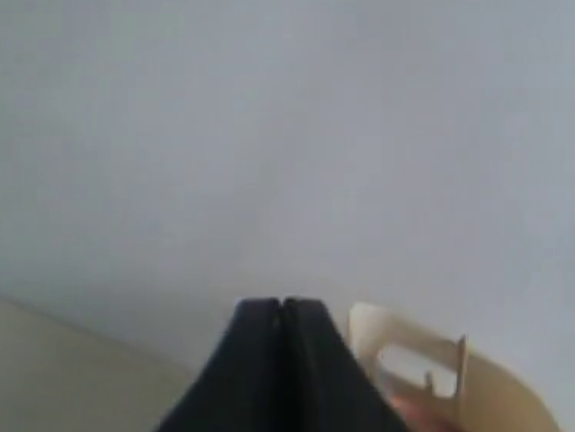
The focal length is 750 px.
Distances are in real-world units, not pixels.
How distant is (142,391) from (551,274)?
364mm

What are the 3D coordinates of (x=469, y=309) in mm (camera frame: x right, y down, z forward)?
(162, 83, 685)

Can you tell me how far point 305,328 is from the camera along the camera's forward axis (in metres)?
0.107

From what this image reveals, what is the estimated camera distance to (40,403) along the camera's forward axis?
555 millimetres

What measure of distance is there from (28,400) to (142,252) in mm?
151

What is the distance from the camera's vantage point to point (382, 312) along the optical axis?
64.5cm

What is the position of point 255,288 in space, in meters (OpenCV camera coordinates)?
(-0.028, 0.063, 0.667)

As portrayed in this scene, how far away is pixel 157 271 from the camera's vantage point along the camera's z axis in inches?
25.83

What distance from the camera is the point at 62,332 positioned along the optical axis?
65.2cm

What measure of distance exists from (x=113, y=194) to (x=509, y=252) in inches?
13.55

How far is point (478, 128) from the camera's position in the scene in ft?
2.050

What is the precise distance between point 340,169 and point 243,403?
21.69 inches

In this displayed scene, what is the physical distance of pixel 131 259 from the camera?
2.134 feet

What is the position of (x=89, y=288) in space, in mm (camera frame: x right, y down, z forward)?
(-170, 62, 658)

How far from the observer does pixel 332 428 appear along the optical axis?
8.2cm

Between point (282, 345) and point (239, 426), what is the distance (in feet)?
0.068

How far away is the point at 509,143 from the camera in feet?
2.071

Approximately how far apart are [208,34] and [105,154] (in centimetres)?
13.0
